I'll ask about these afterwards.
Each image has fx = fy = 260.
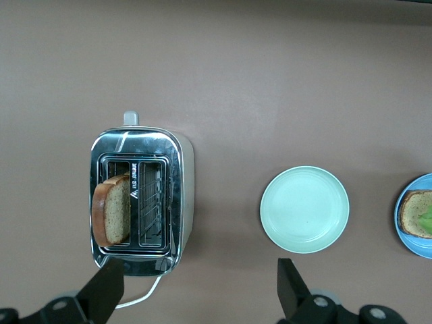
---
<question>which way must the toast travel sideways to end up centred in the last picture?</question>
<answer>right</answer>
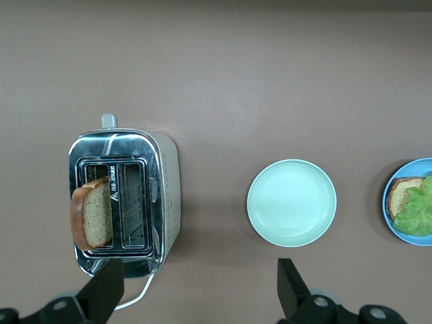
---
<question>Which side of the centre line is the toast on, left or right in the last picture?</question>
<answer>right</answer>
